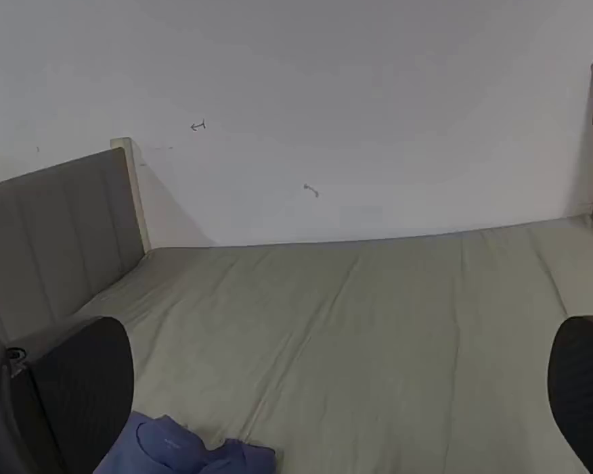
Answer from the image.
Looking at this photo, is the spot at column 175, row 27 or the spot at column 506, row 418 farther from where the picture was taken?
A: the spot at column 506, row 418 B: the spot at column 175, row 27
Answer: B: the spot at column 175, row 27
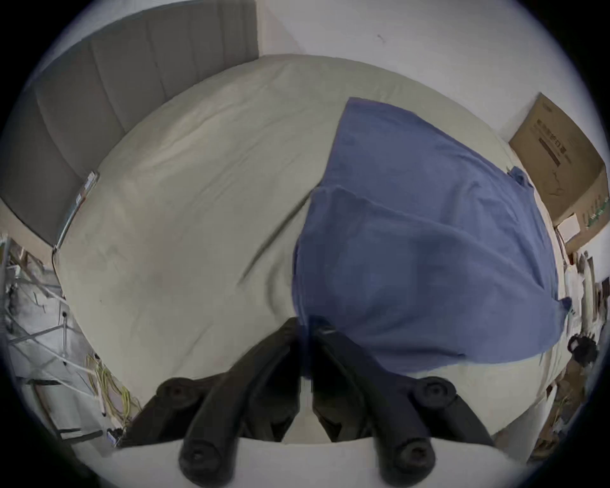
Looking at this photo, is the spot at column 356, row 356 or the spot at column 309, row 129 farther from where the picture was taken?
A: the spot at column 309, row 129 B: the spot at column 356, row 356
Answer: A: the spot at column 309, row 129
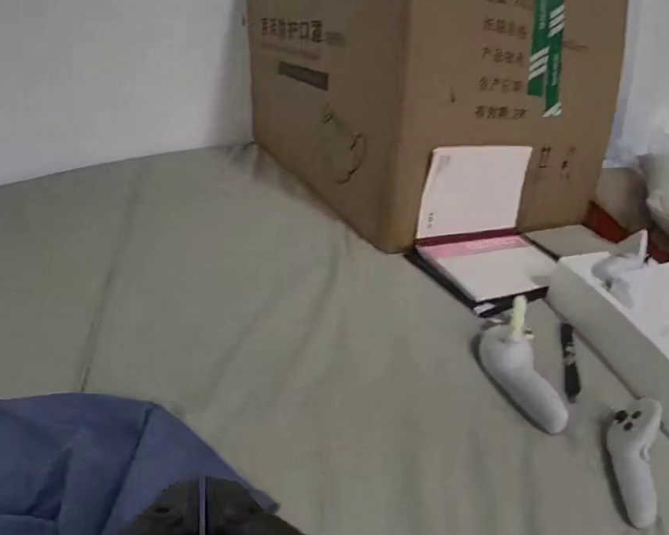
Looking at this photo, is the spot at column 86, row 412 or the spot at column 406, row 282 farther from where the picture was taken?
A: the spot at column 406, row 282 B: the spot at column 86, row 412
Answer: A: the spot at column 406, row 282
